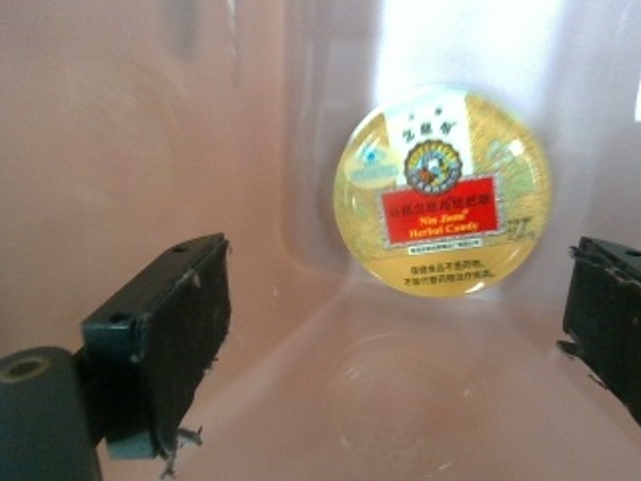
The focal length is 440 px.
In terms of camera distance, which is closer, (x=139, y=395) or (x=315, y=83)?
(x=139, y=395)

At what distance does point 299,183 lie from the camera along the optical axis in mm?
178

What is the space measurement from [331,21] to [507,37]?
6.0cm

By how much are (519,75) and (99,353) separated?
5.75 inches

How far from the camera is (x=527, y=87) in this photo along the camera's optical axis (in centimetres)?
14.4

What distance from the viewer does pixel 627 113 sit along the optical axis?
0.454 ft

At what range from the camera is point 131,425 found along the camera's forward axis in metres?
0.067

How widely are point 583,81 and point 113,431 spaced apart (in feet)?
0.529

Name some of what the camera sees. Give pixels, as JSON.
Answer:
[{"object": "round gold tin", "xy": [441, 187]}]

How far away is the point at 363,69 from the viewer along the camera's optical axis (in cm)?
15.6

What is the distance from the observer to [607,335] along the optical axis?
7.8 centimetres

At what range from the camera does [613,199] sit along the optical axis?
0.149m

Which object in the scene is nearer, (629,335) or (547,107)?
(629,335)

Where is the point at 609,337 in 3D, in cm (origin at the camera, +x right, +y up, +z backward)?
(5.4, -1.8, -7.7)

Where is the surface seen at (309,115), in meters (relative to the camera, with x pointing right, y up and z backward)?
(-0.004, 0.048, -0.167)

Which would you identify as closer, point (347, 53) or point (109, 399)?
point (109, 399)

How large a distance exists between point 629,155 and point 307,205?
12.0 centimetres

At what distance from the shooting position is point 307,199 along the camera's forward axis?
18.0cm
